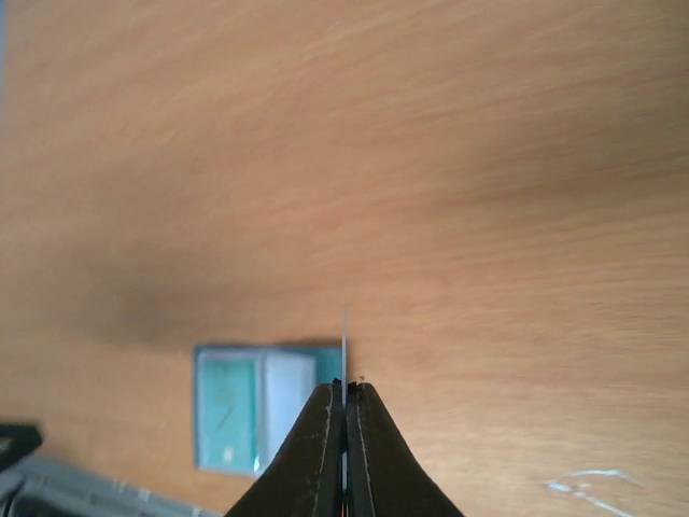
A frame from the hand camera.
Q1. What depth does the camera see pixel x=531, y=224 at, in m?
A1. 0.253 m

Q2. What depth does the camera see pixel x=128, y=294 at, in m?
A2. 0.442 m

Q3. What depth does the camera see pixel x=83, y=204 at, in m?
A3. 0.498 m

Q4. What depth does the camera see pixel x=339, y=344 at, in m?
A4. 0.313 m

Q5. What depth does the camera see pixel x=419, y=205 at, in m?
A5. 0.290 m

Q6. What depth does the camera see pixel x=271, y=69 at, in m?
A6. 0.365 m

